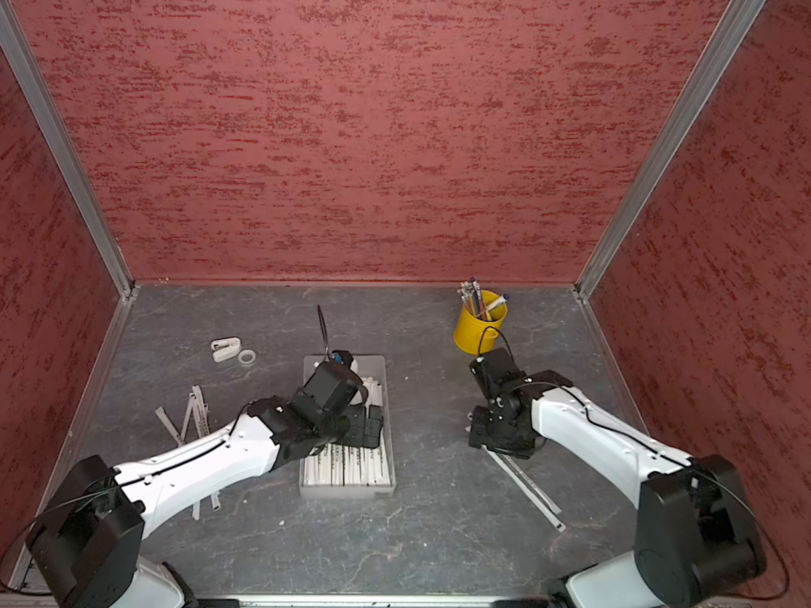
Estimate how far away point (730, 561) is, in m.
0.45
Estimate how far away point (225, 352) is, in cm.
107.8
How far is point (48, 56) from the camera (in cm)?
84.6
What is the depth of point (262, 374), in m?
1.06
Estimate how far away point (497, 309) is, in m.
1.06
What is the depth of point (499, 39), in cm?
81.5
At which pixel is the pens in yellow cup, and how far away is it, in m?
(468, 292), 0.977 m
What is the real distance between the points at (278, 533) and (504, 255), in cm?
82.8
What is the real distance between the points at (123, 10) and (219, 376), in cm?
68.8
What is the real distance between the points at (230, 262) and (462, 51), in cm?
69.7
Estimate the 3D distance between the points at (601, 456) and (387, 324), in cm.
65.7
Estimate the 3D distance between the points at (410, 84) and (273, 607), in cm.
93.2
